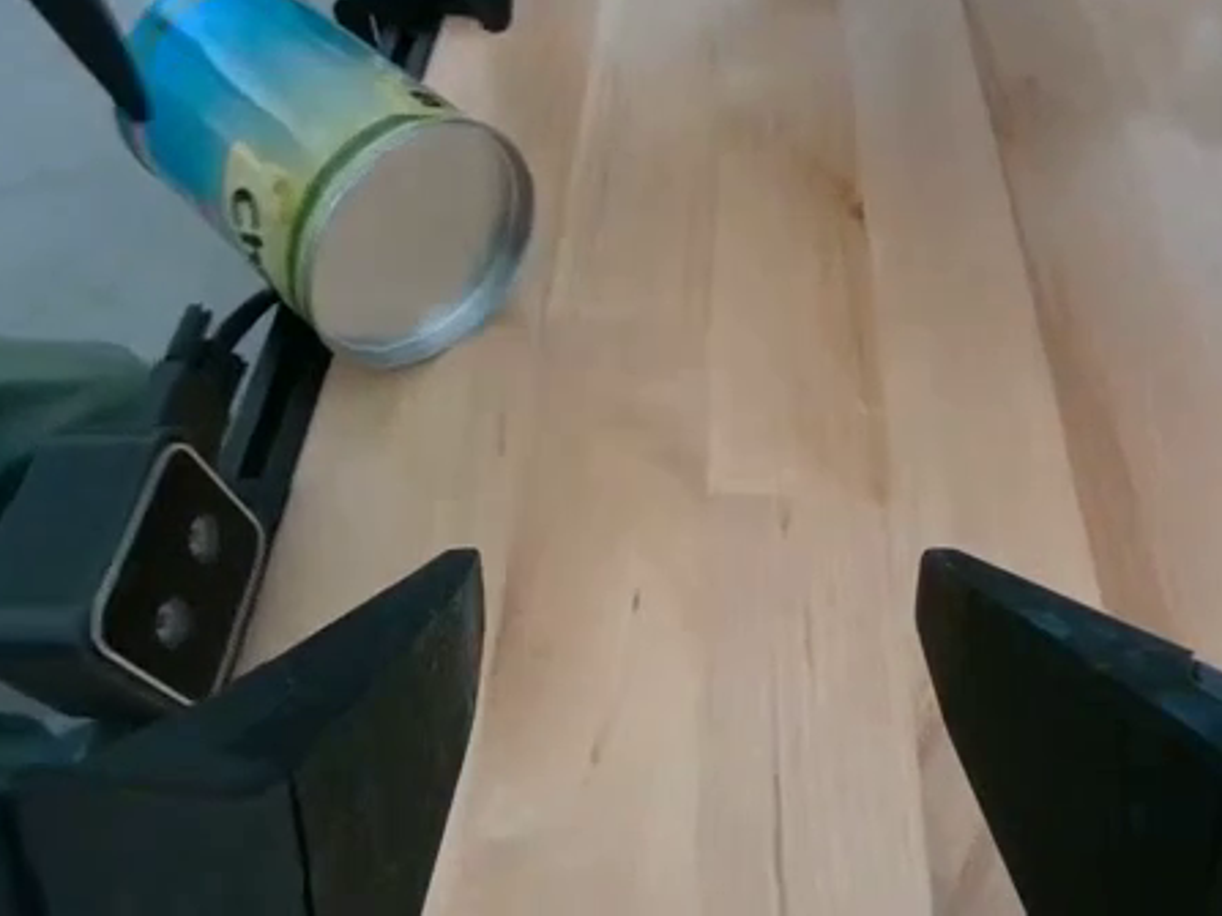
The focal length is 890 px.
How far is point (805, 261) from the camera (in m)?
0.263
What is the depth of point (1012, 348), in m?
0.245
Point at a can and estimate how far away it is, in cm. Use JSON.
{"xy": [367, 190], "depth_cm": 20.1}
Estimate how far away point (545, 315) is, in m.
0.252
